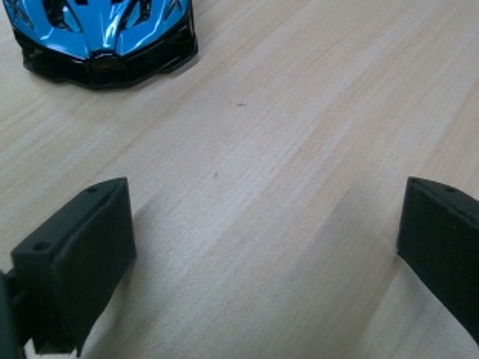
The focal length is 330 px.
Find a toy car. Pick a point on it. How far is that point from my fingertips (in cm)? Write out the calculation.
Where the fingertips would meet: at (261, 197), depth ~ 11.4 cm
Toy car: at (100, 39), depth ~ 11.7 cm
Forward = object depth - fingertip depth = 11.7 - 11.4 = 0.3 cm
Right of the fingertips ~ -5.7 cm
Down from the fingertips ~ -5.6 cm
Total distance = sqrt(forward**2 + right**2 + down**2) = sqrt(0.3**2 + (-5.7)**2 + (-5.6)**2) = 8.0 cm
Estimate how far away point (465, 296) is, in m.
0.070
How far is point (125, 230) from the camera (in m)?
0.083
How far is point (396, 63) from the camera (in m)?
0.145
